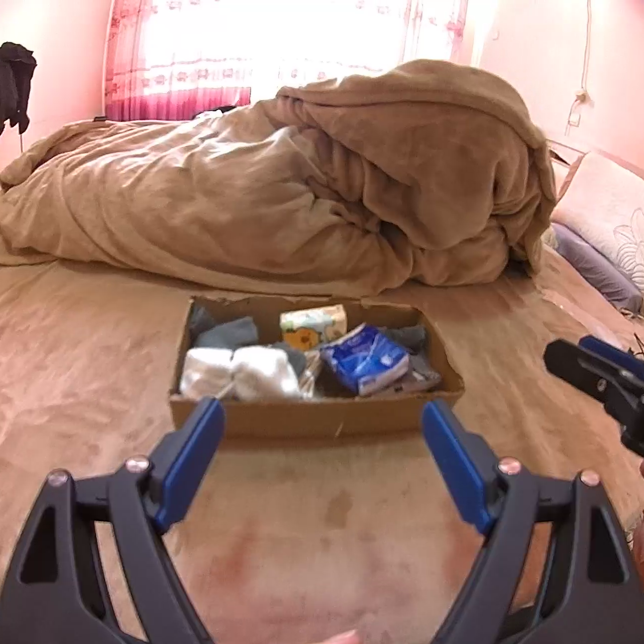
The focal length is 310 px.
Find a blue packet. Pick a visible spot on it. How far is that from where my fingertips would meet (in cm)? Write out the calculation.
Where the fingertips would meet: pixel (320, 404), depth ≈ 13.1 cm
Blue packet: pixel (366, 360), depth ≈ 25.9 cm
Ahead = object depth - fingertip depth = 25.9 - 13.1 = 12.8 cm
Right of the fingertips ≈ 3.9 cm
Down from the fingertips ≈ -0.4 cm
Straight-line distance = sqrt(ahead^2 + right^2 + down^2) = sqrt(12.8^2 + 3.9^2 + (-0.4)^2) = 13.4 cm
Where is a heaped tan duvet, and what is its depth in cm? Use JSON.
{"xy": [352, 186], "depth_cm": 41.5}
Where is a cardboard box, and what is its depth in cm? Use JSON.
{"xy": [341, 415], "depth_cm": 23.7}
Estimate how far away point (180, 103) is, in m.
1.880
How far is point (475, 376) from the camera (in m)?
0.359
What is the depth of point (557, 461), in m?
0.261
